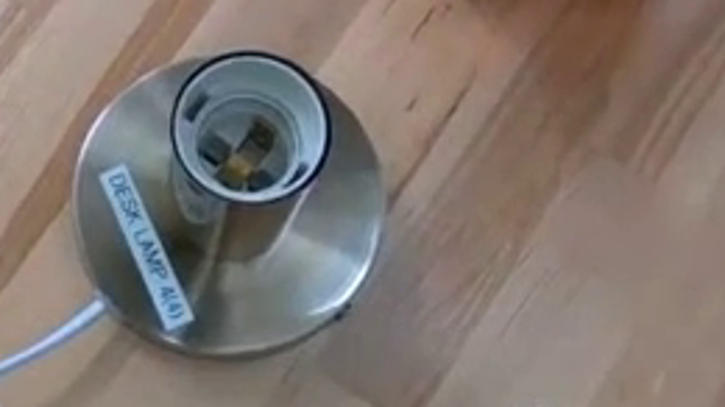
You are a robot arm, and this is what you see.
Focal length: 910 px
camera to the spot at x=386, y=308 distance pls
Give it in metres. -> 0.302 metres
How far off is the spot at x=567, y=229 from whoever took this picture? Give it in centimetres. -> 32.4 centimetres
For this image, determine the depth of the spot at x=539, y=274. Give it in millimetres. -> 317 millimetres
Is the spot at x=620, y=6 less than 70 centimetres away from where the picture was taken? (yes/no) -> Yes
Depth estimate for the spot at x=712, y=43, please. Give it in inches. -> 14.0 inches
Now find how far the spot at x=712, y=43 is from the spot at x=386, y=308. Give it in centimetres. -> 15.6 centimetres
